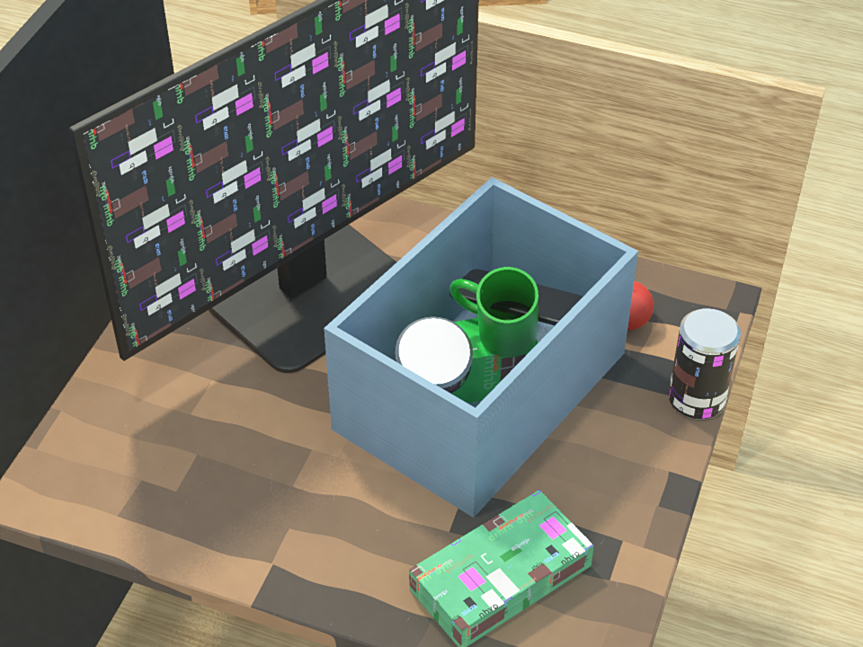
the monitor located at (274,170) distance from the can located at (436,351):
0.27 m.
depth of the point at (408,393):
1.60 m.
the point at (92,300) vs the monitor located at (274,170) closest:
The monitor located at (274,170).
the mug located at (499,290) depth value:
1.70 m.
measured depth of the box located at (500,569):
1.58 m.
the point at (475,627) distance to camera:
1.55 m.
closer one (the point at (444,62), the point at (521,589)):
The point at (521,589).
